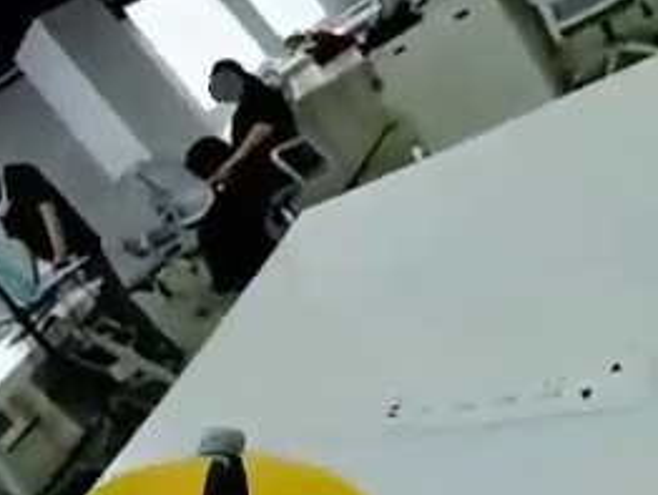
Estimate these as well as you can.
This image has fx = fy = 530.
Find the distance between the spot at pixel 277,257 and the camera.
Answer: 1.10m
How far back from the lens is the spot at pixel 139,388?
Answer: 2.57m
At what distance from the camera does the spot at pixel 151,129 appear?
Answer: 4.20m
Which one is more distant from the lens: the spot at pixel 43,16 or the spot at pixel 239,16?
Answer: the spot at pixel 239,16
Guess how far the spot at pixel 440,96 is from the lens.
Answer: 2.62m
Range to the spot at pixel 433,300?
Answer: 0.64m
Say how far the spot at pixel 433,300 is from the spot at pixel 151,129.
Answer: 4.04m
